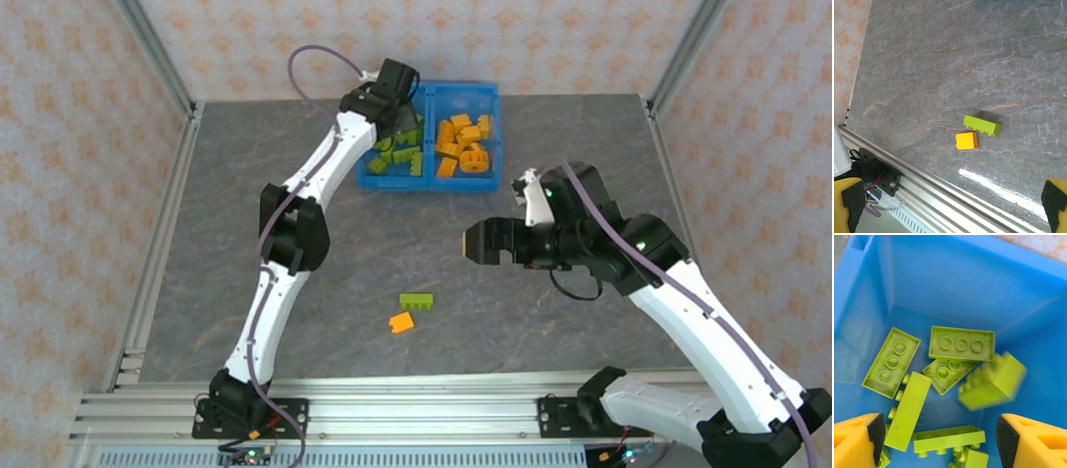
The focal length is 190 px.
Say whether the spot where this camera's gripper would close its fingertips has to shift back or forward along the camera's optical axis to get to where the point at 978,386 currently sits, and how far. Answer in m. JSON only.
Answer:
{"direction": "forward", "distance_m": 0.060}

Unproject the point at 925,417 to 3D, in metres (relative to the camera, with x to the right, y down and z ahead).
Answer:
(-0.026, 0.066, 0.190)

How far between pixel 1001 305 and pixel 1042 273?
46mm

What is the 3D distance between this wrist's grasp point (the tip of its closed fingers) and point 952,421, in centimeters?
10.9

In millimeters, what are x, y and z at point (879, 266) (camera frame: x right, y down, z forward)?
(-49, -59, 129)

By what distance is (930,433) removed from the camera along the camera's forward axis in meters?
0.175

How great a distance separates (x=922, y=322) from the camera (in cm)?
21.1

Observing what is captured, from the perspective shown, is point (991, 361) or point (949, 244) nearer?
point (949, 244)

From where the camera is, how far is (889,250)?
0.428 ft

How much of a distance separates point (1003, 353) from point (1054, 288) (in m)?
0.079

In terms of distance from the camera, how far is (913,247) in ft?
0.422

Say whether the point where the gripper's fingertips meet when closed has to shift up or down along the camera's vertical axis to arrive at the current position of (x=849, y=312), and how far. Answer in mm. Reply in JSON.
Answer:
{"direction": "up", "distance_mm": 56}

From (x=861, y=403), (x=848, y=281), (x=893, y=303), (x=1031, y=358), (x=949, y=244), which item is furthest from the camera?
(x=893, y=303)

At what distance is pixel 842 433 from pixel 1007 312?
157 millimetres

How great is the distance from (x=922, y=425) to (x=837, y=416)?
82 mm

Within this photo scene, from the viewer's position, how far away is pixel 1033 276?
0.132 metres

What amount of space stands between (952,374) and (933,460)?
0.086 metres

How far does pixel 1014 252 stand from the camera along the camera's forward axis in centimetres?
12.3

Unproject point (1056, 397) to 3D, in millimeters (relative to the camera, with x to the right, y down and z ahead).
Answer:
(65, 28, 120)

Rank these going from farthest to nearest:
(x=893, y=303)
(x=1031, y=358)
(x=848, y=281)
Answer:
(x=893, y=303) → (x=1031, y=358) → (x=848, y=281)

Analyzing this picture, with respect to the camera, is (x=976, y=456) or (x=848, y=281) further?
(x=976, y=456)

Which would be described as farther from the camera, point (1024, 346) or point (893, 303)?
point (893, 303)

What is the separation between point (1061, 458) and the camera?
0.058m

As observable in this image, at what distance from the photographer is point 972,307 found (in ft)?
0.597

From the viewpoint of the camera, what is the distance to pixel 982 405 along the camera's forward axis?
0.167m

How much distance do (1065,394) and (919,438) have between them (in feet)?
0.376

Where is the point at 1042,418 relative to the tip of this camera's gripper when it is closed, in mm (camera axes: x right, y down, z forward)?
(64, 8, 32)
